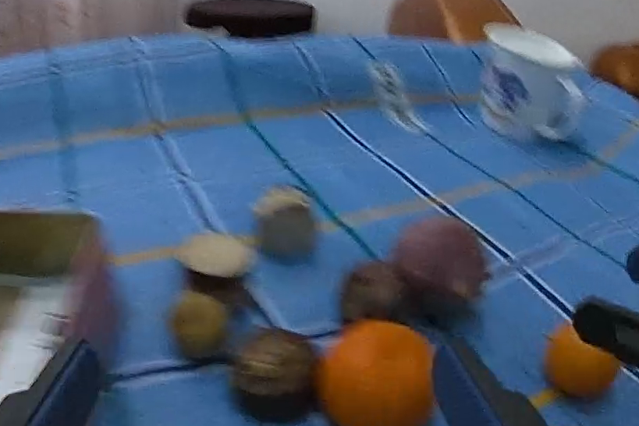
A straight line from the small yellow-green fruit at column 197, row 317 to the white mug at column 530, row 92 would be 38.8 centimetres long.
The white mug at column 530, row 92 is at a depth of 39.9 centimetres.
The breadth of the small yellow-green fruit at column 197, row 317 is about 2.6 centimetres.
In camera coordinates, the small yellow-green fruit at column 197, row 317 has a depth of 19.4 centimetres.
